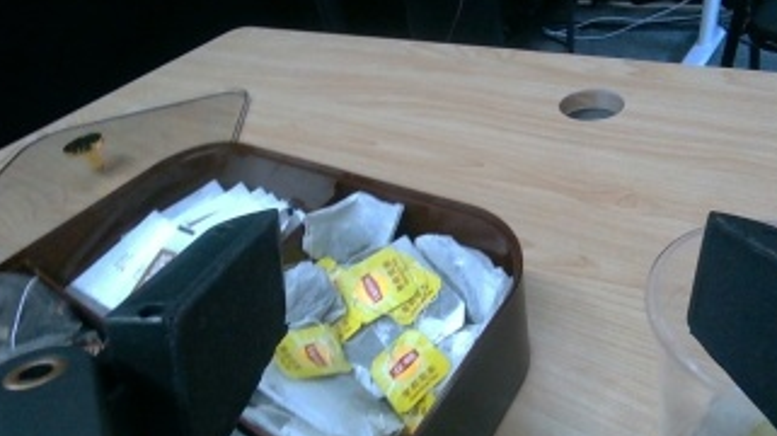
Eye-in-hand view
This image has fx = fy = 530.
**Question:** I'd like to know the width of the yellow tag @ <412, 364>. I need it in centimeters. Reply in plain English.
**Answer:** From the image, the width of the yellow tag @ <412, 364> is estimated at 2.6 cm.

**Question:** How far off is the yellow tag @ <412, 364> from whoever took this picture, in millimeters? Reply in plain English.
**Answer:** In camera coordinates, the yellow tag @ <412, 364> has a depth of 217 mm.

